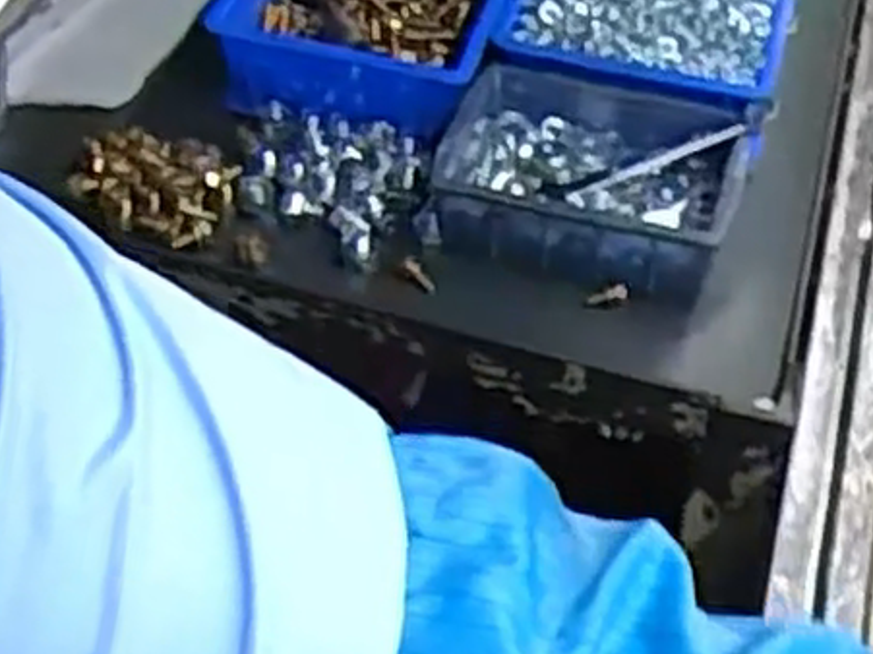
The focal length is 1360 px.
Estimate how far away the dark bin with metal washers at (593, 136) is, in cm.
68.5
